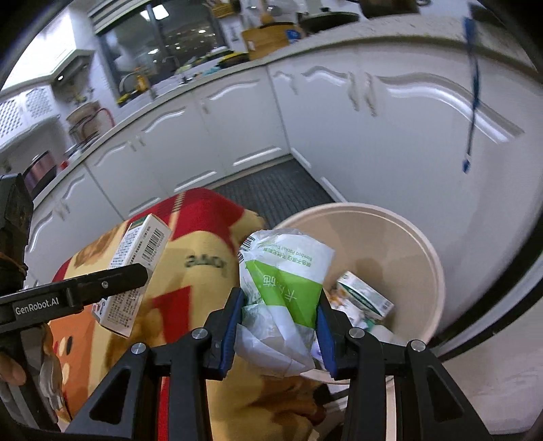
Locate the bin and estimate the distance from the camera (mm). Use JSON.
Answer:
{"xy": [428, 258], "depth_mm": 225}

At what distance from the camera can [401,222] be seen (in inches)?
10.63

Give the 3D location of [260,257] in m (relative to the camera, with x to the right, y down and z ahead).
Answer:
(-0.006, 0.009, 0.110)

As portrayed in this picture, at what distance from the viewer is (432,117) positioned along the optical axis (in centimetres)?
22.9

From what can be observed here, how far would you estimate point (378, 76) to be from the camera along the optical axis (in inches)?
11.46

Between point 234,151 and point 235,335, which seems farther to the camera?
point 234,151

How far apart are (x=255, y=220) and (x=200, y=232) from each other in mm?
240

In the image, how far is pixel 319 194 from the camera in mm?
1064

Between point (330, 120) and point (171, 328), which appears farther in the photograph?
point (330, 120)

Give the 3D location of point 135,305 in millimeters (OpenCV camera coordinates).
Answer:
(-107, 50, 132)

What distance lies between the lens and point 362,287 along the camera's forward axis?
0.373 meters

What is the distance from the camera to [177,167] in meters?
1.238

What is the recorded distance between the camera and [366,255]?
36.5 cm

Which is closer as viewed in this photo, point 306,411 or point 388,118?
point 306,411

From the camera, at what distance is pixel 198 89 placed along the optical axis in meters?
0.928

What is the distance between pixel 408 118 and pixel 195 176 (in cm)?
132.5

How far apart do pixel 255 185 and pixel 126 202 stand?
3.244 feet

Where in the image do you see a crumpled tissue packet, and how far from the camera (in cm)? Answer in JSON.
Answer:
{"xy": [283, 288], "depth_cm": 10.1}

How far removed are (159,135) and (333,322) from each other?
4.579 ft
